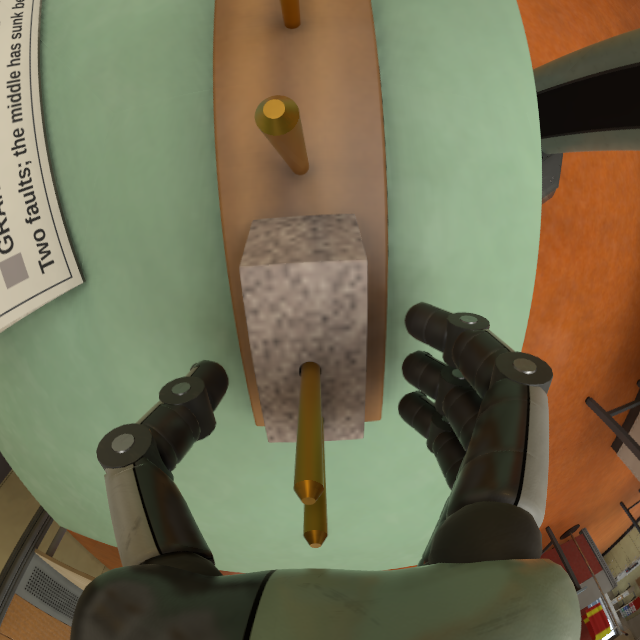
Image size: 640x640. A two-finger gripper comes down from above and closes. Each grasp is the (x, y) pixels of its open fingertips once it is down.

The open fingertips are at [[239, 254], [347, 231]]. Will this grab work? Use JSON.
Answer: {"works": false, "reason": "finger_hits_object"}

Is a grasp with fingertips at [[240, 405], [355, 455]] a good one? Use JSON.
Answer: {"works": true}

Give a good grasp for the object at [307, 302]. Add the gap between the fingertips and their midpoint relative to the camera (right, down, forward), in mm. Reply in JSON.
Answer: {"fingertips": [[233, 416], [384, 396]], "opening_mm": 49, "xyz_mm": [-4, 28, 93]}

